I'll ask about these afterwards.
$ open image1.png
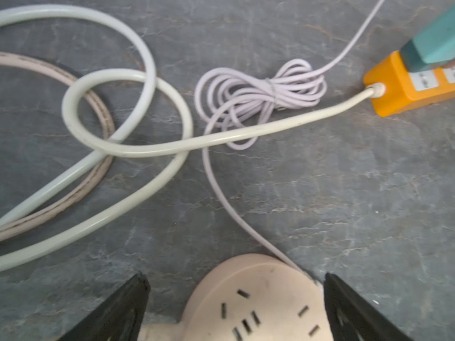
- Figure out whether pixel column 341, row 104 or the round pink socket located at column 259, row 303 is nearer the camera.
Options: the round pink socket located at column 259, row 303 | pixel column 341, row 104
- the round pink socket located at column 259, row 303
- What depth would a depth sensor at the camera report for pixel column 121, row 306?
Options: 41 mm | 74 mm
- 74 mm
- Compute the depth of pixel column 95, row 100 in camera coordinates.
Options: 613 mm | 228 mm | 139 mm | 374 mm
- 139 mm
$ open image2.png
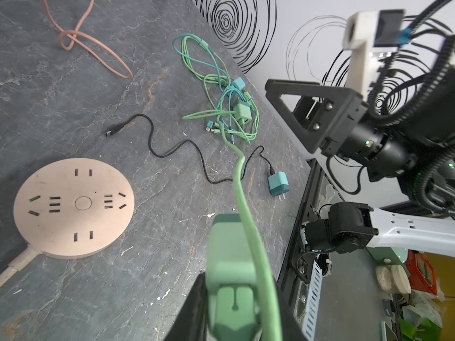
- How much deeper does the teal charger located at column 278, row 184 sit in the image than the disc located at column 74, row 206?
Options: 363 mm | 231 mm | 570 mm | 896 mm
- 231 mm
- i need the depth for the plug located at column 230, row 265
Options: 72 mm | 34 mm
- 72 mm
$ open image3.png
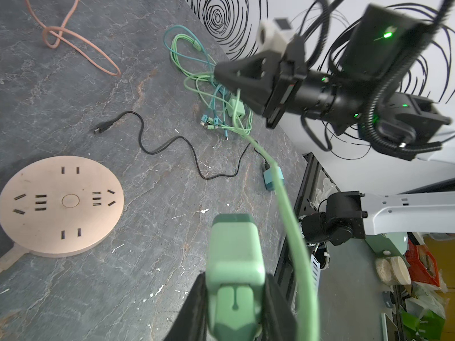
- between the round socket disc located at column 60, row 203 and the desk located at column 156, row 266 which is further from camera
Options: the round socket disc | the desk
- the desk
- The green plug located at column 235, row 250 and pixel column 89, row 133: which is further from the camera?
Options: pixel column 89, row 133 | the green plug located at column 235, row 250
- pixel column 89, row 133
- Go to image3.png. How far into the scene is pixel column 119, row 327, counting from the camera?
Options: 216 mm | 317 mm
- 216 mm
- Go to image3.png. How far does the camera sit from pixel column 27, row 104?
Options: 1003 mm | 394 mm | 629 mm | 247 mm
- 247 mm
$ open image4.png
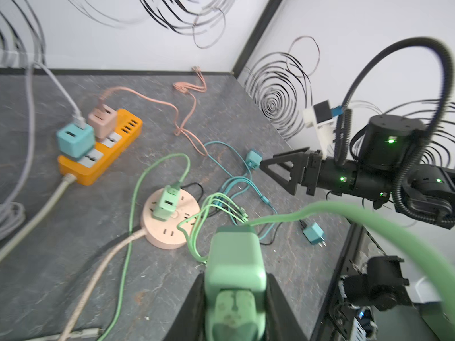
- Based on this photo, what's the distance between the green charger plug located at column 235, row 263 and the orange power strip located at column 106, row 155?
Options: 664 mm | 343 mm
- 343 mm
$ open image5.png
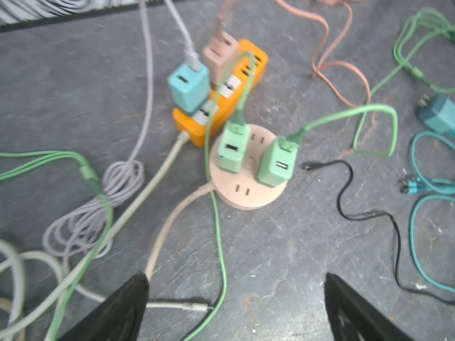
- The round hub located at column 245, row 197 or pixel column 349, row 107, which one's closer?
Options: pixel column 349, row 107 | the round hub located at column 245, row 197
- the round hub located at column 245, row 197
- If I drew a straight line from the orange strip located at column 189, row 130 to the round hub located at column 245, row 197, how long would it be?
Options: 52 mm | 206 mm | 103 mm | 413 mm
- 103 mm
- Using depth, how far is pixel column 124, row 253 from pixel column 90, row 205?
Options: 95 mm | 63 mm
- 63 mm
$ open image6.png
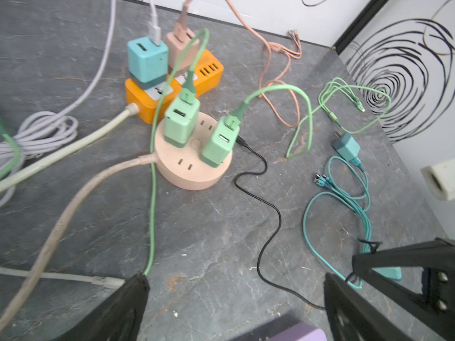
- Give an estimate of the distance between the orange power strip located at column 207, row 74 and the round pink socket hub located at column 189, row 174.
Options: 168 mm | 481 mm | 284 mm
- 168 mm
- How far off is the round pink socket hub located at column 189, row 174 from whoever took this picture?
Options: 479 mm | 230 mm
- 230 mm
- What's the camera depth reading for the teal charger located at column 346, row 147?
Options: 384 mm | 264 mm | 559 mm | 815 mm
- 384 mm
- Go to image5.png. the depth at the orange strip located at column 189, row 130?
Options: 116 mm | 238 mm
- 238 mm
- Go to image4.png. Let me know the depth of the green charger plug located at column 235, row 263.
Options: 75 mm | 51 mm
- 75 mm
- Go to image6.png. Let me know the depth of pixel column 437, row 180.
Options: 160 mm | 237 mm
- 160 mm
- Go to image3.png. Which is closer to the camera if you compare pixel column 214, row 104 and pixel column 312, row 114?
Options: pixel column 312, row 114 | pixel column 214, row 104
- pixel column 312, row 114
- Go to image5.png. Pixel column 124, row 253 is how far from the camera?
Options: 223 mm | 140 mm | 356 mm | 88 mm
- 223 mm
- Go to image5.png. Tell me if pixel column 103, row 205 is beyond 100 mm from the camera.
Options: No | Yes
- Yes
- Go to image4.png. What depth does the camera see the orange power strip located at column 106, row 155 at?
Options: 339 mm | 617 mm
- 339 mm
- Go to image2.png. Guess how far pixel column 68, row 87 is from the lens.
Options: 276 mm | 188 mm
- 276 mm
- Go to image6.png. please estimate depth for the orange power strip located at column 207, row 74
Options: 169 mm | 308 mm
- 308 mm
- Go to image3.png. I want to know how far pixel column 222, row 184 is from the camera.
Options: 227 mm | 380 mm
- 380 mm
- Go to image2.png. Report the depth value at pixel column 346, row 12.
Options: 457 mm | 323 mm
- 457 mm
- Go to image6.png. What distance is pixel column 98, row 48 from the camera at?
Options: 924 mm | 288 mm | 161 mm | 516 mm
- 288 mm
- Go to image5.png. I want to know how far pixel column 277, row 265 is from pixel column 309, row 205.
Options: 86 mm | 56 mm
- 86 mm
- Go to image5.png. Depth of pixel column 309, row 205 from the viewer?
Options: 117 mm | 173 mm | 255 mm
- 255 mm
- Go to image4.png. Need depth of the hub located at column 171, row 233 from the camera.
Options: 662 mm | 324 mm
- 324 mm
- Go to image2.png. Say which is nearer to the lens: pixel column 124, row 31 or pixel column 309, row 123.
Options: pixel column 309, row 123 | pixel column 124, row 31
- pixel column 309, row 123
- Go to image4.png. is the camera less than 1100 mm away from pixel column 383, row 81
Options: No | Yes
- Yes
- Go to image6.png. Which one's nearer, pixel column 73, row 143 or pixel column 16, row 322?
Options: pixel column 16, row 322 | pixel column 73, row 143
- pixel column 16, row 322
